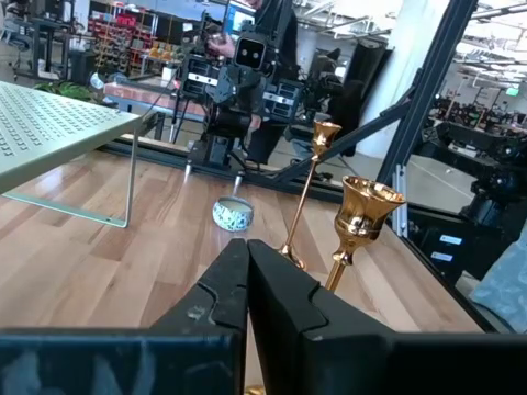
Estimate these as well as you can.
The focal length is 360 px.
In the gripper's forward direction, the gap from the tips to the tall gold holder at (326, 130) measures 0.308 m.
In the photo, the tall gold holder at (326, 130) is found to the right of the gripper.
